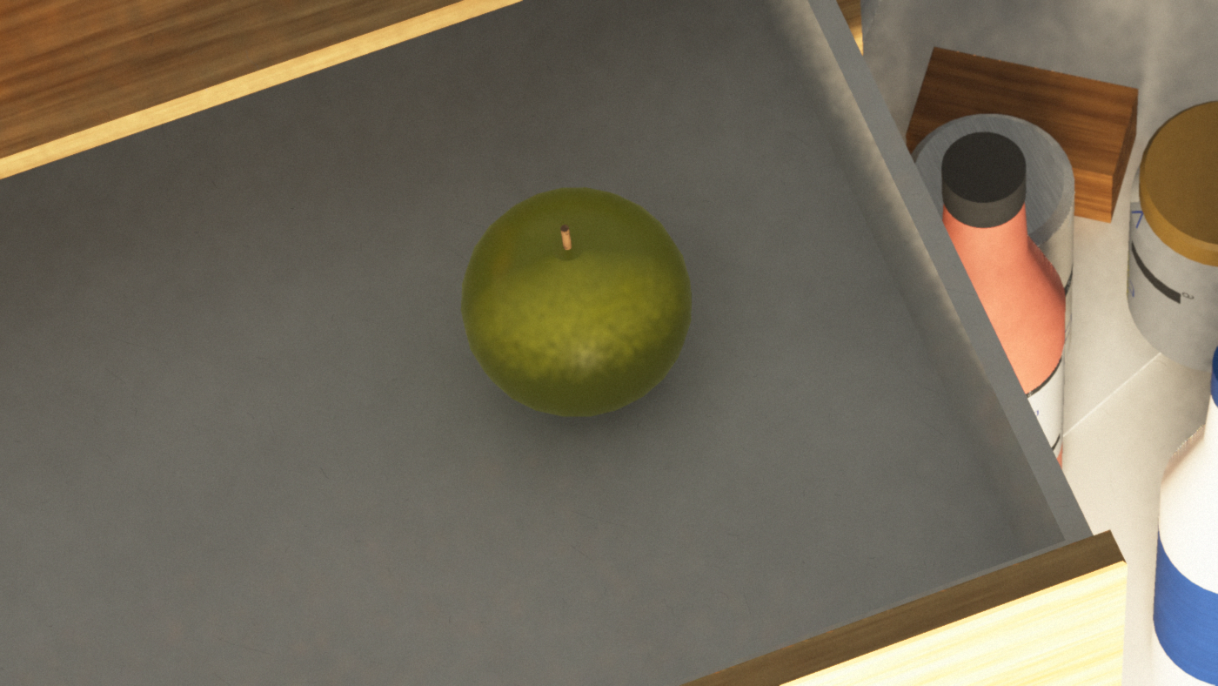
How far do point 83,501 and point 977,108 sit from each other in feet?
1.885

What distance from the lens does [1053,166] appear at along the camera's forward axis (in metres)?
1.712

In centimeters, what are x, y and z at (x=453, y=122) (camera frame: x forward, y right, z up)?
(143.1, -5.0, 7.1)

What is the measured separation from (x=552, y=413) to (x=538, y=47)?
0.149 metres

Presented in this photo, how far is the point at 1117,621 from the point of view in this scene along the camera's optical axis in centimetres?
127.5

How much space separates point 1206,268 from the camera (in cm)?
173.5

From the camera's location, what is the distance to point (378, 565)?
53.22 inches

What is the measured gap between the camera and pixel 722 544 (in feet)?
4.417

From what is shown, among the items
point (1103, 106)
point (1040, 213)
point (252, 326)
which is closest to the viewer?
point (252, 326)

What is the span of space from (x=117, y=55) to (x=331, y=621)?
7.16 inches

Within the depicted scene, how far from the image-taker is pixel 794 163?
1.414m

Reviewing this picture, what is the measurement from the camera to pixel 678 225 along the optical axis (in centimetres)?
140.5

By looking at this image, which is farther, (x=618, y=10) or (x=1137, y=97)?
(x=1137, y=97)

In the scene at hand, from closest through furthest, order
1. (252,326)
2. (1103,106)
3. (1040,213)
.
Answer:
(252,326), (1040,213), (1103,106)

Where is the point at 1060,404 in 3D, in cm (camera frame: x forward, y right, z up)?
(171.0, 17.3, -2.3)

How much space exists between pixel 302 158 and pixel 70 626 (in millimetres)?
177

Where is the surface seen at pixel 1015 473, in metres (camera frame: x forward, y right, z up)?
(1.305, 0.119, -0.038)

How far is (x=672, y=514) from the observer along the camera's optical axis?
135.3 centimetres

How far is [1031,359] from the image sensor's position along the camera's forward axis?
1652mm

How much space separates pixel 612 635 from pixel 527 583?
0.031m

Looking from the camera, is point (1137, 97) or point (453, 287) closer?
point (453, 287)

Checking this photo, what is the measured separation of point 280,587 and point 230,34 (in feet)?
0.549
